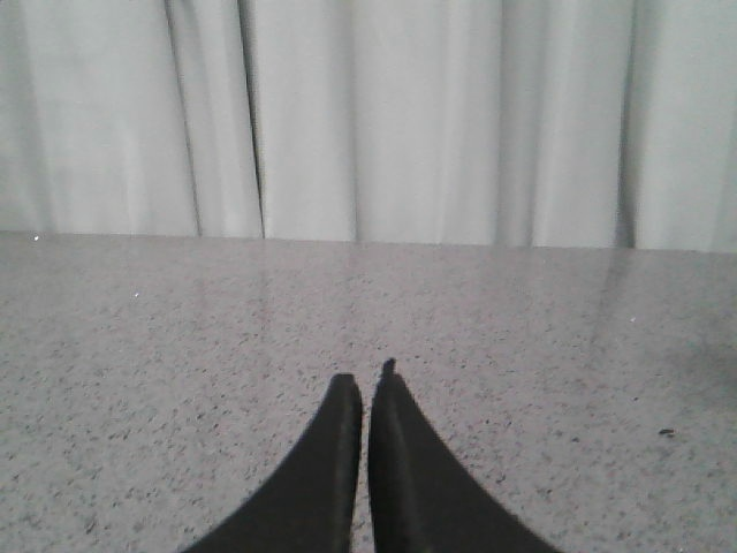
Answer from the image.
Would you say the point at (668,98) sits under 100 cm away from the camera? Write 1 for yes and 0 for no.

1

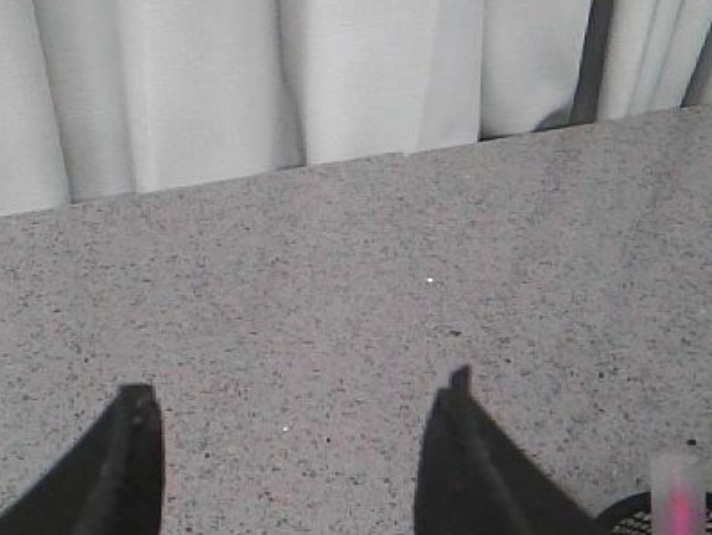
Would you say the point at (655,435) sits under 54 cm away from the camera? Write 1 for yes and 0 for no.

1

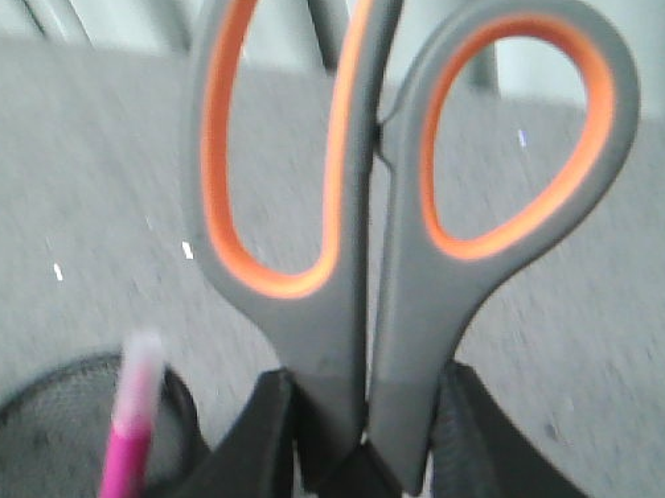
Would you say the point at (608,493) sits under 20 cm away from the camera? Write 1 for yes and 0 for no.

0

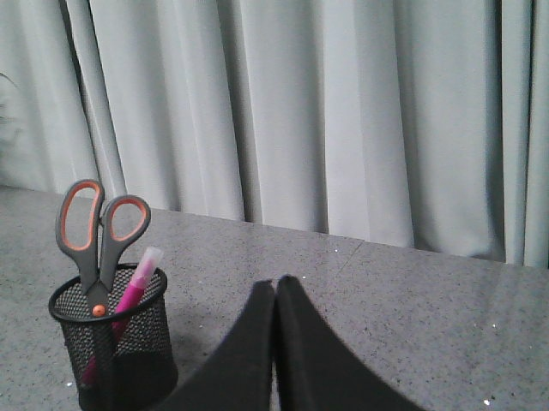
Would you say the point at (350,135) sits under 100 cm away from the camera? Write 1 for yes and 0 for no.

1

